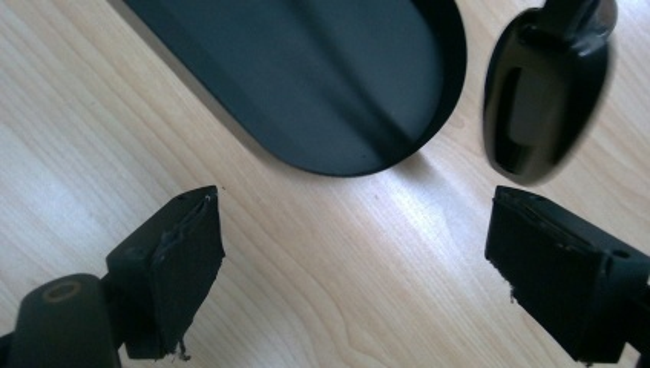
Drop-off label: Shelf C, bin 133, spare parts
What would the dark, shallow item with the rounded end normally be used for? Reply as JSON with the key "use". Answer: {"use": "holding small items together"}
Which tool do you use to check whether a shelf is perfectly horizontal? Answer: A spirit level
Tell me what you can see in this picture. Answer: A dark, round-ended tray and a blurry glossy black object are on a pale wood-grain surface, with my two black gripper fingers at the lower left and right.
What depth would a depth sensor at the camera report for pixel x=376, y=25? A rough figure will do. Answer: ~23 centimeters
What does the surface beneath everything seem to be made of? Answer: It seems to be made of wood or a wood-effect laminate.
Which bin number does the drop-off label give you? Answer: The label gives bin 133.
